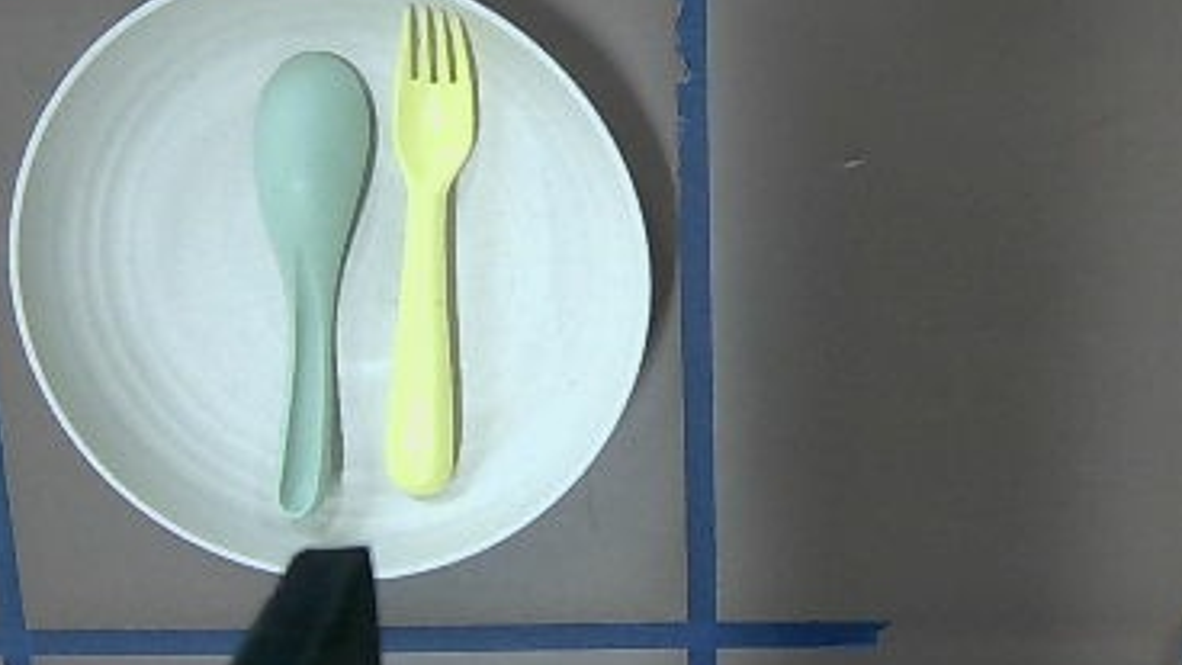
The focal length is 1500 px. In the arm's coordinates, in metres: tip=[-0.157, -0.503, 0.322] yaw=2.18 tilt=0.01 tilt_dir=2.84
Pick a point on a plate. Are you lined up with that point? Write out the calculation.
Plate: at (152, 316)
Where the gripper would land: (769, 129)
Error right in the picture ~ -0.202 m
Error up in the picture ~ -0.058 m
Picture right, in the arm's axes = (cos(yaw), sin(yaw)) = (cos(2.18), sin(2.18)) = (-0.572, 0.820)
Picture up, in the arm's axes = (-sin(yaw), cos(yaw)) = (-0.820, -0.572)
Move = error right * picture right + error up * picture up = -0.202 * (-0.572, 0.820) + (-0.058) * (-0.820, -0.572) = (0.163, -0.132) m
Target = tip + move = (-0.157, -0.503) + (0.163, -0.132) = (0.006, -0.635) m
Distance to move = sqrt(0.163**2 + (-0.132)**2) = 0.210 m
Lined up (within 0.02 m)? 0.210 >= 0.02, so no
